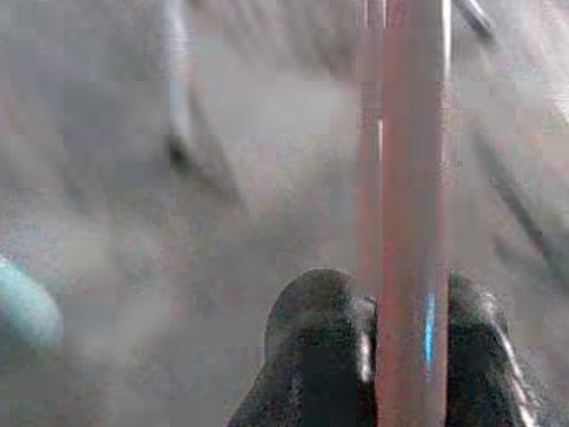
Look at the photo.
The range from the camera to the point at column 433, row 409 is 0.06 metres.
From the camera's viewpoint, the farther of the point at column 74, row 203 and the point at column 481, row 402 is the point at column 74, row 203.
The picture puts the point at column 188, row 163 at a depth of 0.82 metres.
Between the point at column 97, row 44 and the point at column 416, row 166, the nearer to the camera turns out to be the point at column 416, row 166.
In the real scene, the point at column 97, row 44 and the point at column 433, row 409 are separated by 0.90 metres, point to point.
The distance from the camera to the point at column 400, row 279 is 0.06 metres.
